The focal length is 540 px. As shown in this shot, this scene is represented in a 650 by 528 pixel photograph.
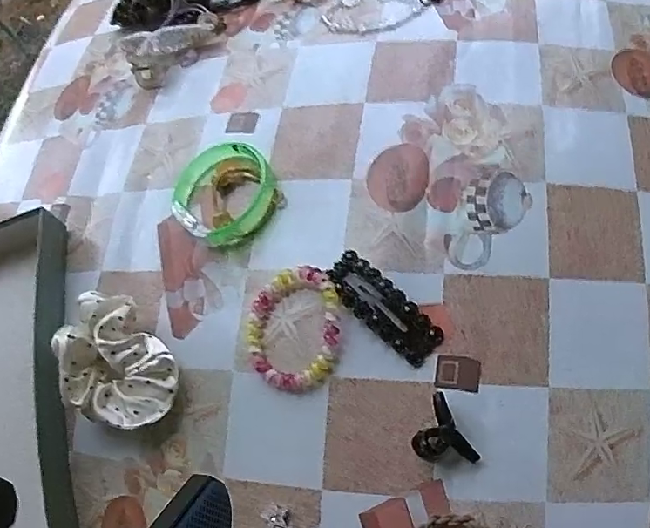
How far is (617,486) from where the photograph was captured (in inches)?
9.78

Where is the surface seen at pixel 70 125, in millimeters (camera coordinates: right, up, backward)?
(-253, 137, -469)

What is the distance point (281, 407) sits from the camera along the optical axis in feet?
1.045

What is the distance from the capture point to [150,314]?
14.48 inches

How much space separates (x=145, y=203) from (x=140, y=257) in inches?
1.81

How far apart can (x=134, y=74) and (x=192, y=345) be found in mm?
265

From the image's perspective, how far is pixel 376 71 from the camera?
1.312 feet

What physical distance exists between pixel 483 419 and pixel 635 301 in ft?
0.392

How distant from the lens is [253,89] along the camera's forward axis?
42.4 cm

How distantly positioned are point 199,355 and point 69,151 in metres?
0.254

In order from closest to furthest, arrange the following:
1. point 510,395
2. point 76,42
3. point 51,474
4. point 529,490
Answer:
point 529,490
point 510,395
point 51,474
point 76,42

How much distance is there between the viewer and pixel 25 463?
0.348m

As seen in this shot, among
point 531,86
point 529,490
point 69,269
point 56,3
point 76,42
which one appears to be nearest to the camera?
point 529,490

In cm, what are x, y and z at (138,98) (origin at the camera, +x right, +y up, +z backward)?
(-17.7, 15.3, -45.9)

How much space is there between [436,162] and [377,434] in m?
0.183

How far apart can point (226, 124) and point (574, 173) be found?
0.265 m

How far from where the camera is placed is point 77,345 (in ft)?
1.075

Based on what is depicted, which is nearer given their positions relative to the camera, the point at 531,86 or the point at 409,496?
the point at 409,496

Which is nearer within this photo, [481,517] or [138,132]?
[481,517]

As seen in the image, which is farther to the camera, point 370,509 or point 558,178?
point 558,178

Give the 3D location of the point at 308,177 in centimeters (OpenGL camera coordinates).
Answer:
(-1.3, 6.1, -37.5)

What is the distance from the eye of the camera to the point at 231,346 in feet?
1.123

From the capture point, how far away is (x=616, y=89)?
344 mm
